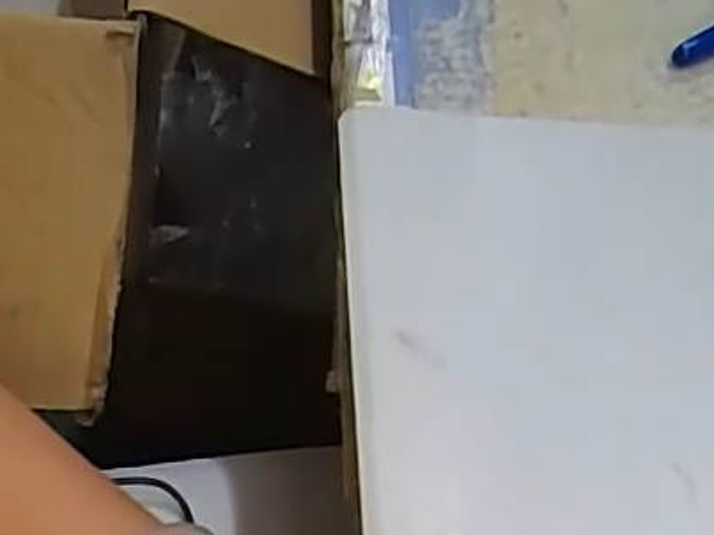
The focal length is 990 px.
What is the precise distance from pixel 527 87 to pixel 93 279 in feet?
0.645

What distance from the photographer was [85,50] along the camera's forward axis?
0.386 meters

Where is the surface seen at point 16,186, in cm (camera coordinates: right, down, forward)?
(-13.7, -3.2, 38.5)

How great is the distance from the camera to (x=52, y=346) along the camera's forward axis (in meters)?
0.381

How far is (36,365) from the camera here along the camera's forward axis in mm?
381

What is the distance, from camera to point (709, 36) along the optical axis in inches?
17.54

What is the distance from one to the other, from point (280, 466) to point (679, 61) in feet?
0.906

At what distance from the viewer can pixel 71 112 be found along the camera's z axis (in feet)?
1.265

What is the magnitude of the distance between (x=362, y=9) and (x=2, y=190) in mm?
171

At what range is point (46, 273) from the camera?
38.3cm

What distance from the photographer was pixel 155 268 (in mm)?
802

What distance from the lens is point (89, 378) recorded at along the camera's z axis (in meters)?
0.383

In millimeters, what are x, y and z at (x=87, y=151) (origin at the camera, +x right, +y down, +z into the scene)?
(-109, -47, 389)

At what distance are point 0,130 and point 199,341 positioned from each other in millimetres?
456

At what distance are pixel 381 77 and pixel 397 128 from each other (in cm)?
3.6

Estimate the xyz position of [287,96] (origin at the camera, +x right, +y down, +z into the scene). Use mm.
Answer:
(-60, -142, 824)

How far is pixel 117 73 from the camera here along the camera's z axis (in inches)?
15.31
